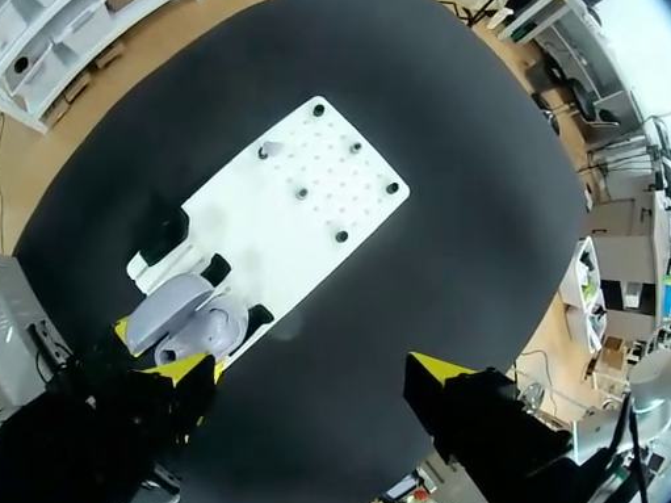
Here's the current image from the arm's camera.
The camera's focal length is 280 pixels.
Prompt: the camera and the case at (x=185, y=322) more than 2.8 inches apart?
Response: yes

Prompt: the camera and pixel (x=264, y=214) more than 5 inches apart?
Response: yes

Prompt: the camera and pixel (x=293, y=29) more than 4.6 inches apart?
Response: yes

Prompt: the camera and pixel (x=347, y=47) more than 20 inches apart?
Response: no

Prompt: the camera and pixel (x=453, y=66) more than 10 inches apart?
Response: yes

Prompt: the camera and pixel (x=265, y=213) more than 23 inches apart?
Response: no

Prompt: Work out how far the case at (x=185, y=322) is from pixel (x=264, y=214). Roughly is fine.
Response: 7 inches

